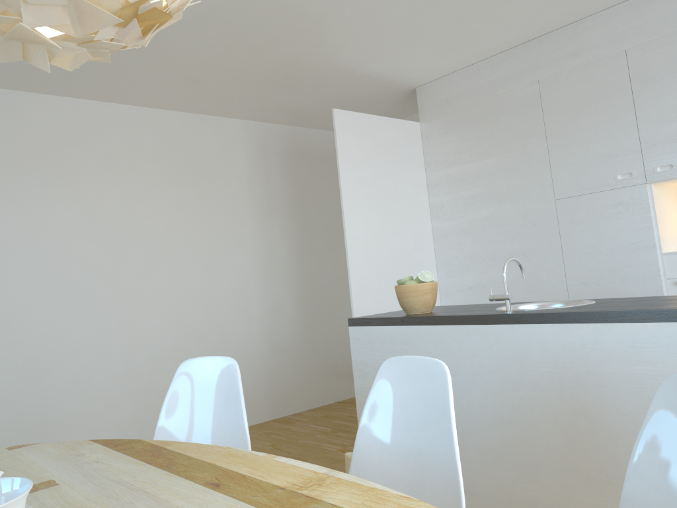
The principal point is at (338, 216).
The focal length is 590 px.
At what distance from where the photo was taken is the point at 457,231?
463 centimetres

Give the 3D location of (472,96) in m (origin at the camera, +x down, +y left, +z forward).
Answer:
(-0.93, -1.04, 4.53)

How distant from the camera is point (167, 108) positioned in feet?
15.9

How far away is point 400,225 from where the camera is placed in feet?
15.0

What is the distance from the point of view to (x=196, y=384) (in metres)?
2.23

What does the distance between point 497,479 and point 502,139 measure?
2.67 meters

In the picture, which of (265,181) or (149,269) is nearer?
(149,269)

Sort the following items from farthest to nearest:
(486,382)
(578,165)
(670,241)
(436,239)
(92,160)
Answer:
(436,239)
(92,160)
(578,165)
(670,241)
(486,382)

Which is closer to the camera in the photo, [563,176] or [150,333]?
[563,176]

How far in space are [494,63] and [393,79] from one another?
798mm

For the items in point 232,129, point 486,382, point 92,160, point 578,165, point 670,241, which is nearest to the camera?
point 486,382

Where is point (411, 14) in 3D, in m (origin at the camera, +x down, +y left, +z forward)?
(-1.23, -0.44, 3.56)

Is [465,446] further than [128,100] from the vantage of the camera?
No

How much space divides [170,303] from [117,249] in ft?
1.96

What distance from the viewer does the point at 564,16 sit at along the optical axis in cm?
380

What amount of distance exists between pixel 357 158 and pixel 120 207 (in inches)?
73.5

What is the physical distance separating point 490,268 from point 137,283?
8.87 ft

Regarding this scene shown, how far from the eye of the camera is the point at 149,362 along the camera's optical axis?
14.7 ft

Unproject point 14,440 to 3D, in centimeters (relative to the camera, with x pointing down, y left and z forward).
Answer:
(146, 213, 383)

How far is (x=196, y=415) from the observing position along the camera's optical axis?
2193 millimetres

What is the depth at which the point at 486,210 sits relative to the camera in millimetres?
4434

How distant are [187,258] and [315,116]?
1.79 meters

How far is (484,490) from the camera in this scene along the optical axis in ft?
7.61
